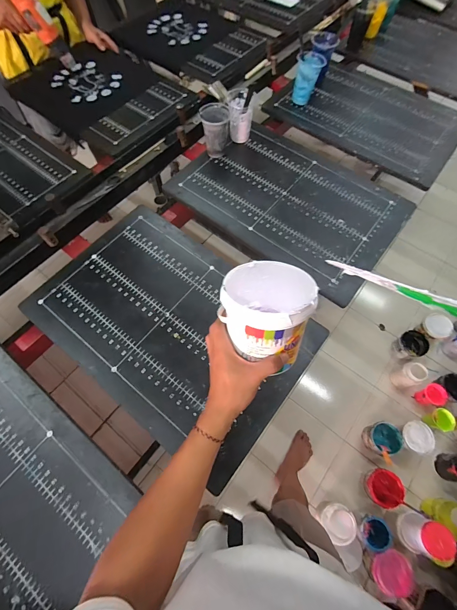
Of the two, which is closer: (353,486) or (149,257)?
(149,257)

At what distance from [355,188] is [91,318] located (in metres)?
0.78

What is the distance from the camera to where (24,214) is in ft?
2.46

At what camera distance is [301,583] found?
0.35 metres

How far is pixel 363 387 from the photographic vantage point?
4.470ft

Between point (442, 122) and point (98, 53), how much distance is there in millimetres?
1205

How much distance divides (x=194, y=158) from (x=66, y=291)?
21.17 inches

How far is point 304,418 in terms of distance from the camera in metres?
1.29

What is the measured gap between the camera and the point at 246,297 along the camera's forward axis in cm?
47.1

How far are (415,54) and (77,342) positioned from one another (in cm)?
155.8

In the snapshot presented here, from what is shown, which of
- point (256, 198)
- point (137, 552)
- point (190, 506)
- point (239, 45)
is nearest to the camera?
point (137, 552)

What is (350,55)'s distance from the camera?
113.5 centimetres

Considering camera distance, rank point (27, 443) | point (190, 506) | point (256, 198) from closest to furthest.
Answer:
point (190, 506)
point (27, 443)
point (256, 198)

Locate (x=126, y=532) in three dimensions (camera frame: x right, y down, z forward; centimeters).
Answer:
(-11.5, 25.5, 32.5)

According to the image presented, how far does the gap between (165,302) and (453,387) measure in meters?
1.30

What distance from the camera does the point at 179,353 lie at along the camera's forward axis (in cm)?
62.0

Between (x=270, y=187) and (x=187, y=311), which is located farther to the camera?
(x=270, y=187)

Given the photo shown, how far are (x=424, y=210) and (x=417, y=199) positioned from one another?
91 millimetres

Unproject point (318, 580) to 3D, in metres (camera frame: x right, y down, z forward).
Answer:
(0.113, 0.346, 0.365)

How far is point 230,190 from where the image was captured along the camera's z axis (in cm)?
81.1

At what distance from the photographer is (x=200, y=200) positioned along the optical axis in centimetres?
79.5

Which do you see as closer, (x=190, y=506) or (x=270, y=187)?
(x=190, y=506)

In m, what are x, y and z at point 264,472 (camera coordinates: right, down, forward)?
(0.152, 0.707, 1.220)
